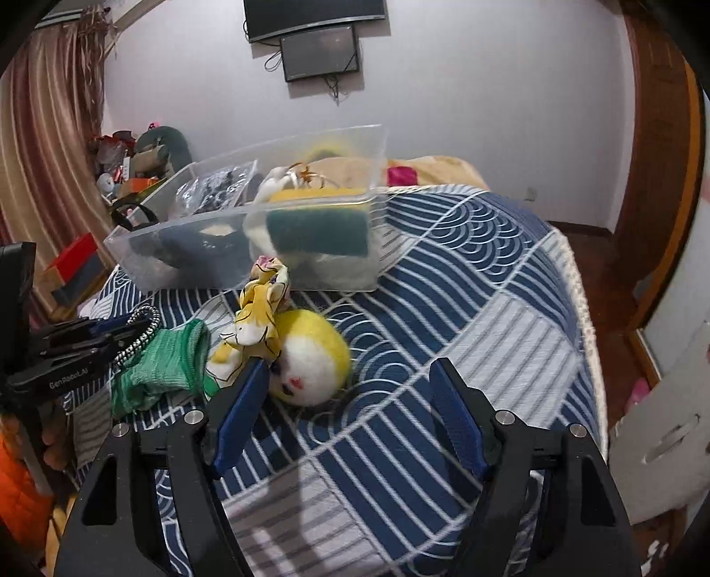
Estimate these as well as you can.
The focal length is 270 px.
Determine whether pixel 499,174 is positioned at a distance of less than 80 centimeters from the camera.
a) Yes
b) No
b) No

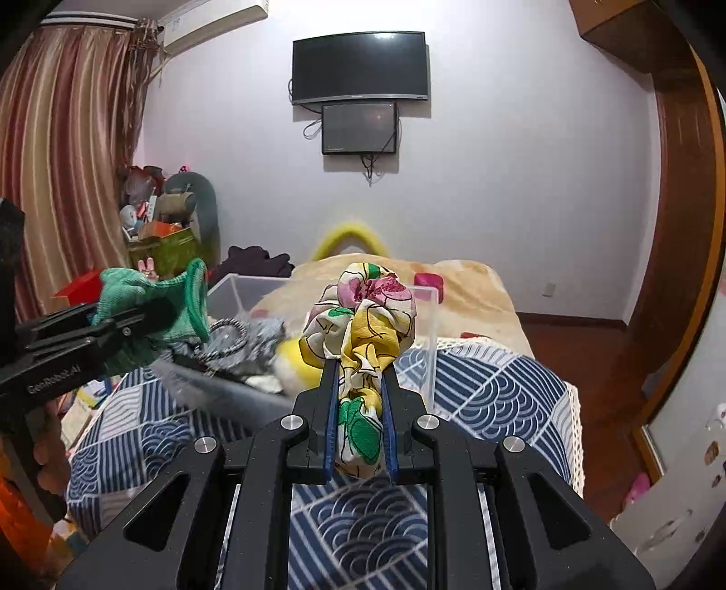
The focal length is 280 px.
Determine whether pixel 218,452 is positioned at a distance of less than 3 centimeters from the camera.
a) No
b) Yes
a) No

